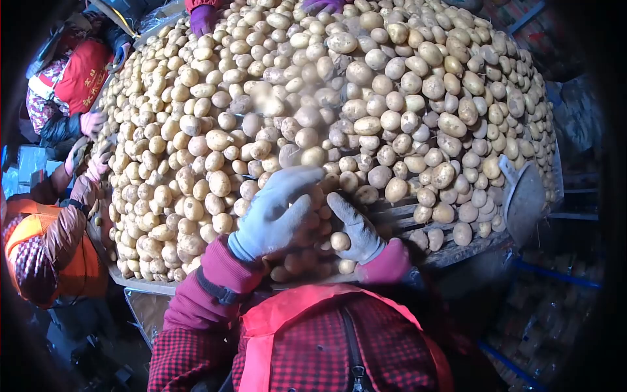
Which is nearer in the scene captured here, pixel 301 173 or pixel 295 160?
pixel 301 173

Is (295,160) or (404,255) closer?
(404,255)

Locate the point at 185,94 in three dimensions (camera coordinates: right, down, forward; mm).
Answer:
(-299, -254, 375)

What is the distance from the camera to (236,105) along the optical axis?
1.281ft

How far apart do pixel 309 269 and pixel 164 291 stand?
385 mm

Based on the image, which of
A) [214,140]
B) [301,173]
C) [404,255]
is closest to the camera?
[301,173]

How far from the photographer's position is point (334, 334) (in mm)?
163

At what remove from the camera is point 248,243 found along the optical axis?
0.253 m

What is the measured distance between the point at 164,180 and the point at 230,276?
31.0cm

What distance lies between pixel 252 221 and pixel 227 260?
6.3cm

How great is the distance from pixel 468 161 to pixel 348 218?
1.029 feet

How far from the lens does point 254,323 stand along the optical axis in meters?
0.201

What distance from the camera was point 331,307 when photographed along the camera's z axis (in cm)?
22.3

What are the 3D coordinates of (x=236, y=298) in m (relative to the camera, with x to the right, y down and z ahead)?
(-0.108, 0.149, 0.260)

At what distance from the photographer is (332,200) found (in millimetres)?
284

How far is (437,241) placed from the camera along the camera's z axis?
37.8 centimetres

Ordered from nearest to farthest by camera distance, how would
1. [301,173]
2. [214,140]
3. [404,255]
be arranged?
[301,173] → [404,255] → [214,140]

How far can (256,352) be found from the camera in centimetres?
14.2

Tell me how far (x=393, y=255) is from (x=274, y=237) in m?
0.189

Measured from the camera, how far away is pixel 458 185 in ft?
1.161

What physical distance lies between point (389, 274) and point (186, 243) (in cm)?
38.5

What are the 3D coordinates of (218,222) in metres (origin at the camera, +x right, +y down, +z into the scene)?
(-0.174, 0.045, 0.361)

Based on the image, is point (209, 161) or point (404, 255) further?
point (209, 161)
